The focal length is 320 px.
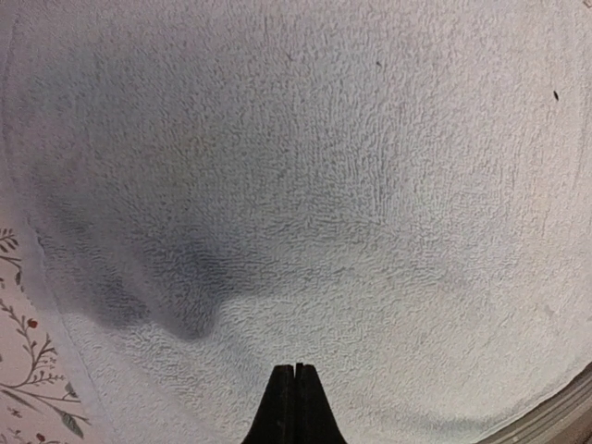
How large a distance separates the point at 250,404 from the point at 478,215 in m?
0.151

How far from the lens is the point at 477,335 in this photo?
0.161 metres

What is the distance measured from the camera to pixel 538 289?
16.4cm

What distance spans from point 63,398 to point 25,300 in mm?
66

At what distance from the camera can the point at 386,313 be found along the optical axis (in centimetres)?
14.2

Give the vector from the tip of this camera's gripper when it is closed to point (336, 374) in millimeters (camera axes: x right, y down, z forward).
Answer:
(22, 28, 54)

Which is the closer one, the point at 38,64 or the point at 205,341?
the point at 38,64

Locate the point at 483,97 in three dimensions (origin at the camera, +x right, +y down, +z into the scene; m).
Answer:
(0.088, -0.056, 0.121)

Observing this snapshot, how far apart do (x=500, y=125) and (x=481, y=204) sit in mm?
41

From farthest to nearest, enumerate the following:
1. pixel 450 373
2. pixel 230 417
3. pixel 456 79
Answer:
pixel 450 373 → pixel 230 417 → pixel 456 79

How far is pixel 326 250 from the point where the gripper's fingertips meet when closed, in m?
0.053

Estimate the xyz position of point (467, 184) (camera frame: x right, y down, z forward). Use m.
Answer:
(0.081, -0.016, 0.131)

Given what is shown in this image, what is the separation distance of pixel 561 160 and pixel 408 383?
164mm

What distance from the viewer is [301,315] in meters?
0.134

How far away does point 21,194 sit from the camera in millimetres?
97

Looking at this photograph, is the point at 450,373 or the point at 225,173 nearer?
the point at 225,173

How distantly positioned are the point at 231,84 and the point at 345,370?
0.465 ft

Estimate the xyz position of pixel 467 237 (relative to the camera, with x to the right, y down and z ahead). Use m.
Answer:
(0.086, 0.009, 0.139)

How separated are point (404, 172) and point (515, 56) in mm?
92

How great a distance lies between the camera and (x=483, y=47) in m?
0.114

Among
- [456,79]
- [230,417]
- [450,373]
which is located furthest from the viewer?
[450,373]

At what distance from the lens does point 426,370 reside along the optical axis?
16.1cm

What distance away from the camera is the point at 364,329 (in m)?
0.142

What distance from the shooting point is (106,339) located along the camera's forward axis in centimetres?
12.1

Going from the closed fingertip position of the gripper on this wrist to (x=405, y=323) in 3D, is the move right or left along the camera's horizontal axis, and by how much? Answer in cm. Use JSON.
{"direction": "right", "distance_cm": 5.6}

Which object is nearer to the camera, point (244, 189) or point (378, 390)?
point (244, 189)

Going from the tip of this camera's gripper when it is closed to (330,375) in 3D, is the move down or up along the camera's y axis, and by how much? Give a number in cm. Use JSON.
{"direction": "down", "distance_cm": 2.9}
